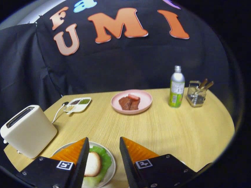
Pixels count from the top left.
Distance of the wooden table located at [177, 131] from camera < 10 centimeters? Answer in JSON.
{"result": false}
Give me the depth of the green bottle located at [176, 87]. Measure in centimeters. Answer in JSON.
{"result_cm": 32.4}
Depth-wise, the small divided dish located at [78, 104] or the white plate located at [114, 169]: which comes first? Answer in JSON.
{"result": "white plate"}
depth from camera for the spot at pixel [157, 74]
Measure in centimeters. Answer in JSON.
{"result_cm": 60.5}
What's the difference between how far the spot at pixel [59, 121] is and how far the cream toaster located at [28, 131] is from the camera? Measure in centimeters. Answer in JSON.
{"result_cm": 20.2}
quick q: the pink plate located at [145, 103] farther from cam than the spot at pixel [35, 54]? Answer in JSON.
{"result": false}
